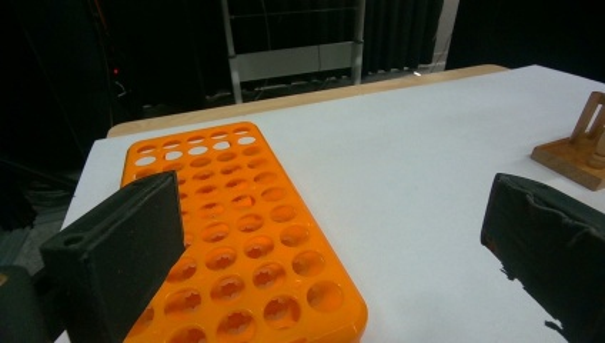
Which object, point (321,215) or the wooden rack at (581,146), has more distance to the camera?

The wooden rack at (581,146).

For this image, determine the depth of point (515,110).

451 mm.

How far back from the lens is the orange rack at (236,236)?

191 mm.

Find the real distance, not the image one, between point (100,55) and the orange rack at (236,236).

1349 mm.

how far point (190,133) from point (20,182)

1296 mm.

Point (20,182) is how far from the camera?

1174 mm.

